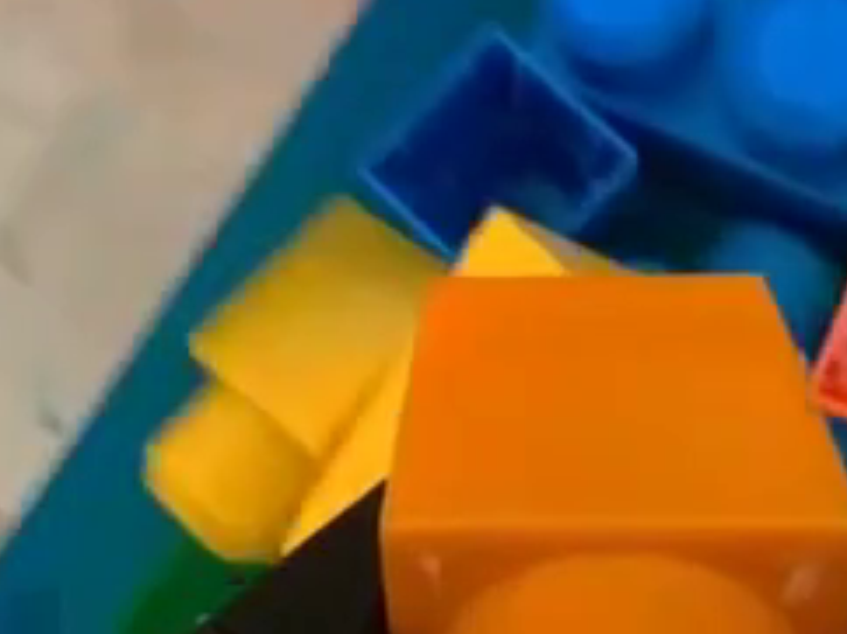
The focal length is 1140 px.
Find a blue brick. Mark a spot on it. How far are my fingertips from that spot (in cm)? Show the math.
Where the fingertips would meet: pixel (583, 519), depth ≈ 10.9 cm
Blue brick: pixel (505, 141), depth ≈ 18.3 cm
Ahead = object depth − fingertip depth = 18.3 − 10.9 = 7.4 cm
Right of the fingertips ≈ -0.5 cm
Down from the fingertips ≈ -4.8 cm
Total distance = √(ahead² + right² + down²) = √(7.4² + (-0.5)² + (-4.8)²) = 8.8 cm
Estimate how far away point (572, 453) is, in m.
0.080
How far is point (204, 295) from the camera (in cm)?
17.9
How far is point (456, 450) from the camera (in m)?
0.081
